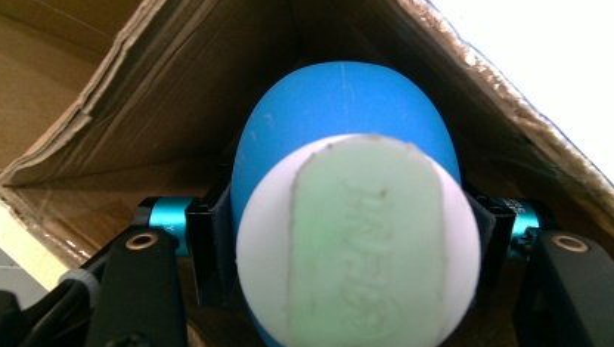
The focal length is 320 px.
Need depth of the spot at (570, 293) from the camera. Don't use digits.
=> six centimetres
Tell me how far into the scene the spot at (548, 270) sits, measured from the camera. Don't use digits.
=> six centimetres
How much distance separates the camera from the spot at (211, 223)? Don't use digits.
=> eight centimetres
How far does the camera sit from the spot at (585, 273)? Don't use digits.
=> six centimetres
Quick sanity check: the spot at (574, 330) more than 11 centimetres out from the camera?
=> nope
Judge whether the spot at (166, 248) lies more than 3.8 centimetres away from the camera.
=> yep
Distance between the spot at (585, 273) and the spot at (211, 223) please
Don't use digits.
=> eight centimetres
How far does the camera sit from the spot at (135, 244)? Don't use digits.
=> seven centimetres
